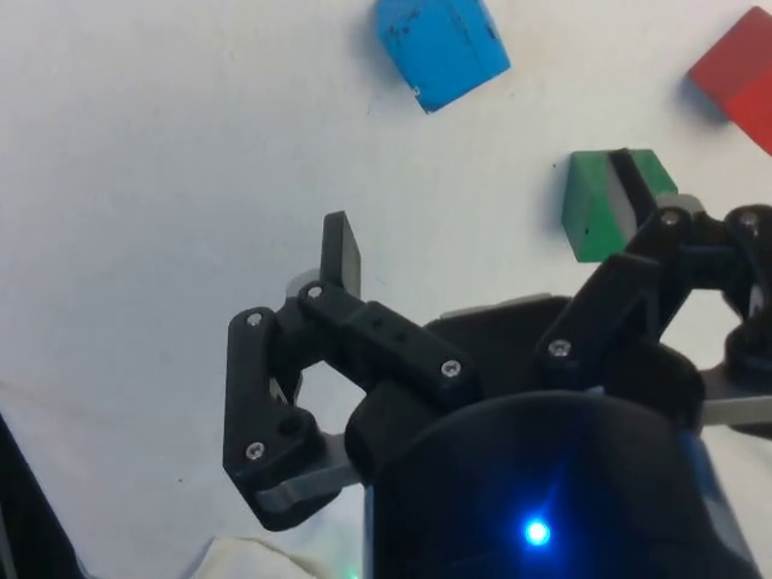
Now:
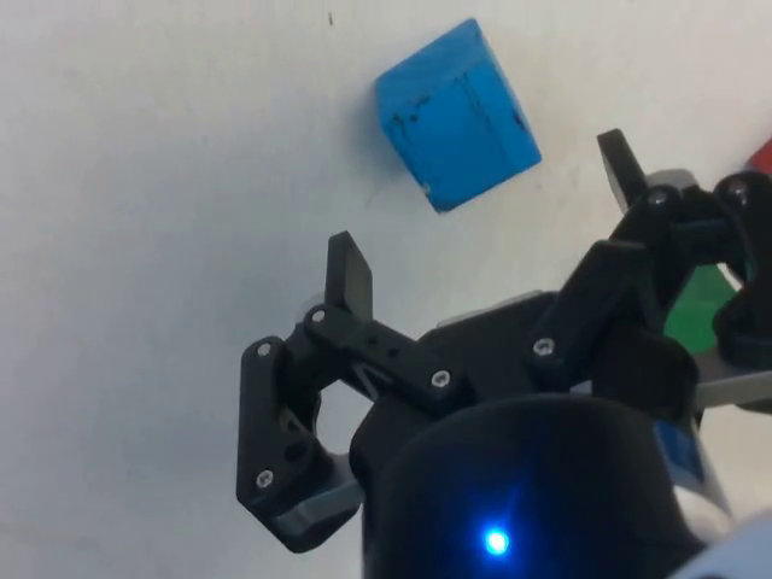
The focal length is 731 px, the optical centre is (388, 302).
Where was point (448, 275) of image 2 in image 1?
[433, 173]
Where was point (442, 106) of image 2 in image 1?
[429, 20]
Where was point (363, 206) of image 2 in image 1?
[362, 110]
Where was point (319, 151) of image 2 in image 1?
[325, 60]
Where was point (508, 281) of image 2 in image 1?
[484, 179]
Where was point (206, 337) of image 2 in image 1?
[227, 225]
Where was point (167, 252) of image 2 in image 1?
[194, 148]
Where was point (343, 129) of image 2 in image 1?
[346, 41]
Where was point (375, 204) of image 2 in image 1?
[373, 108]
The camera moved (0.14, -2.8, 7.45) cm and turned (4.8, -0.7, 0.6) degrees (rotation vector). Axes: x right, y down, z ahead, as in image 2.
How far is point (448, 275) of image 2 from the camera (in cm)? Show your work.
In image 1: (433, 173)
Lens distortion: small
Corrected for the turn = (433, 173) rotated by (-4.8, 0.7, -0.6) degrees = (440, 235)
Shift in y = 235 − 275 = -40 px
Pixels from centre = 235 − 302 = -67 px
Depth = (focal length × move down − pixels from centre × move ahead) ÷ shift = (731 × (-2.8) − (-67) × 7.45) ÷ (-40) = (-2046.8 − (-499.15)) ÷ (-40) = -1547.65 ÷ (-40) = 38.7 cm
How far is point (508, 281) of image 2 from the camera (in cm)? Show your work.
In image 1: (484, 179)
Lens distortion: small
Corrected for the turn = (484, 179) rotated by (-4.8, 0.7, -0.6) degrees = (491, 240)
Shift in y = 240 − 281 = -41 px
Pixels from centre = 240 − 302 = -62 px
Depth = (focal length × move down − pixels from centre × move ahead) ÷ shift = (731 × (-2.8) − (-62) × 7.45) ÷ (-41) = (-2046.8 − (-461.9)) ÷ (-41) = -1584.9 ÷ (-41) = 38.7 cm
